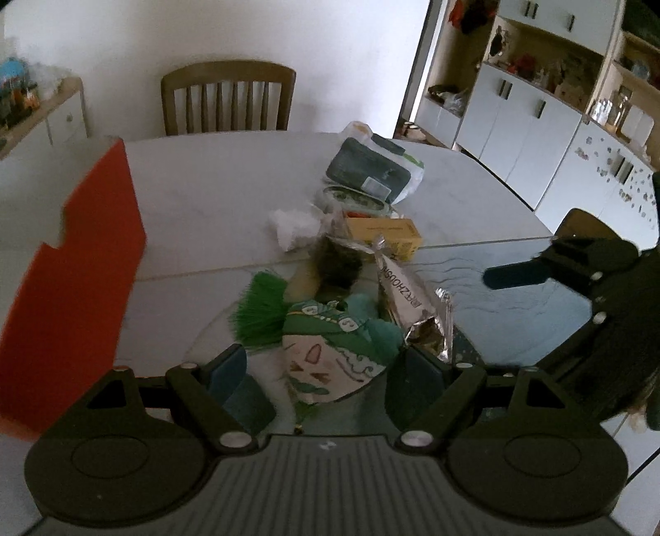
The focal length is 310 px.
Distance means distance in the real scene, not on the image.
How much distance lies between the point at (x=518, y=329) and the point at (x=350, y=117), point to point?

My estimate is 1138 mm.

Find the depth of the point at (x=458, y=251).

About 322 mm from the camera.

Does the point at (x=350, y=117) or the point at (x=512, y=309) sit farther from the camera?

That would be the point at (x=350, y=117).

distance the point at (x=500, y=230) and the point at (x=164, y=125)

About 1087 mm.

Depth of the point at (x=500, y=230) from the viewer?

About 373 mm from the camera.

Please give distance of the point at (x=512, y=309) from the point at (x=485, y=324).

The distance is about 50 mm.

Range to the point at (x=518, y=329)?

I'd estimate 259 mm.

